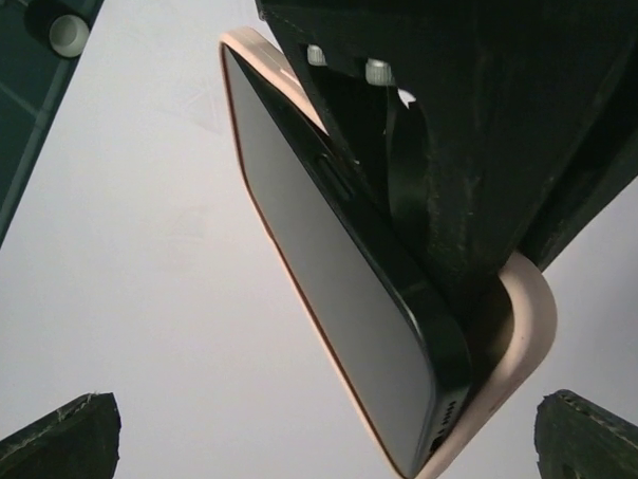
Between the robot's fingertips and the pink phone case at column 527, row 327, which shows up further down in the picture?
the robot's fingertips

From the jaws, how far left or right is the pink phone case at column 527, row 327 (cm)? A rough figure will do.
3 centimetres right

